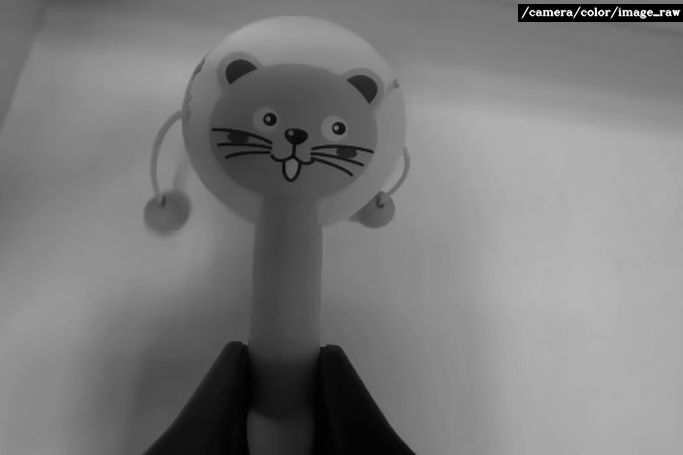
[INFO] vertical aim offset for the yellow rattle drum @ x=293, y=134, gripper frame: 0.043 metres up
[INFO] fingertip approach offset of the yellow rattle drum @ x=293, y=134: 0.024 metres
